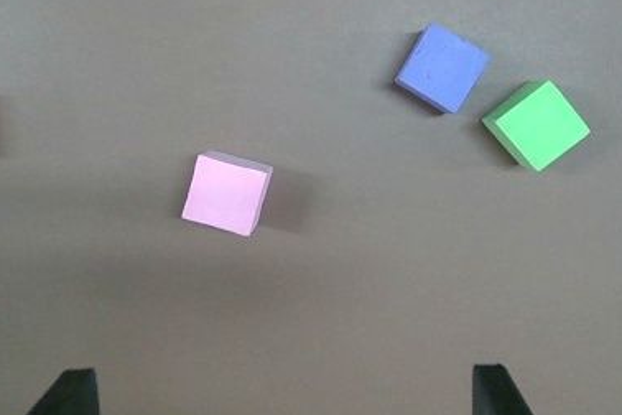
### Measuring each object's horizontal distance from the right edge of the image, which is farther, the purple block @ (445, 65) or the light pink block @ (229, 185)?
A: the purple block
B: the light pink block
B

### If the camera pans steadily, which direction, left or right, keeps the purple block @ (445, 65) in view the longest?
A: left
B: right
B

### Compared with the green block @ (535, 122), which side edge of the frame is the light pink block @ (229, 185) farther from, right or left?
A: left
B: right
B

